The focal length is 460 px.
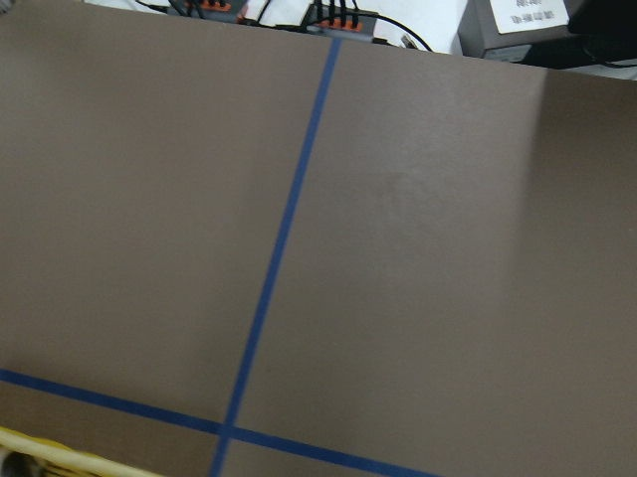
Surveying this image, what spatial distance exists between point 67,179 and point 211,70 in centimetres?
18.5

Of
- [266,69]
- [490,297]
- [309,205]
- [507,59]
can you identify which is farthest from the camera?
[507,59]

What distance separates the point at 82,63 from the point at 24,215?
0.175 meters

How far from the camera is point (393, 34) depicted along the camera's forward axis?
56.6 centimetres

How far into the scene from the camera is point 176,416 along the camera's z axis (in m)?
0.402

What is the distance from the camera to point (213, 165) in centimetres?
45.8

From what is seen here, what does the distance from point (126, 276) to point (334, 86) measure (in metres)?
0.278

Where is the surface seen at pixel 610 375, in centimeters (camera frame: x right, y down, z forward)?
(24.9, 11.8, 39.1)

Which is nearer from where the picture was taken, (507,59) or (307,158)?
(307,158)

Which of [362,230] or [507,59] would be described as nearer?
[362,230]

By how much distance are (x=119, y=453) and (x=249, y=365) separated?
5.24 inches

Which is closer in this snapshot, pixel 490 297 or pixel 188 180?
pixel 490 297

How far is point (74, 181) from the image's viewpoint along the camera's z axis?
0.462 metres

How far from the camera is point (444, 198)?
1.431 ft

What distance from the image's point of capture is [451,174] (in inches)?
17.38

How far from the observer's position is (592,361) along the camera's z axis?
1.293ft

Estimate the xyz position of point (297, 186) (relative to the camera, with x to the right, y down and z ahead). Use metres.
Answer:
(-0.021, -0.049, 0.448)

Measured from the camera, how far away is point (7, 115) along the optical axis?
0.484m

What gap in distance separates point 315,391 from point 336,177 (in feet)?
0.655

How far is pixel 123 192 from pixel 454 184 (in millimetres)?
324

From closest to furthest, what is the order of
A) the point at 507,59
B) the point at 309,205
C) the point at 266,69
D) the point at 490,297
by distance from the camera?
the point at 490,297
the point at 309,205
the point at 266,69
the point at 507,59

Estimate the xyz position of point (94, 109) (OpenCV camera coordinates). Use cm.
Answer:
(-23.5, -13.3, 48.0)

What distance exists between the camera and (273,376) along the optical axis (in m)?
0.406
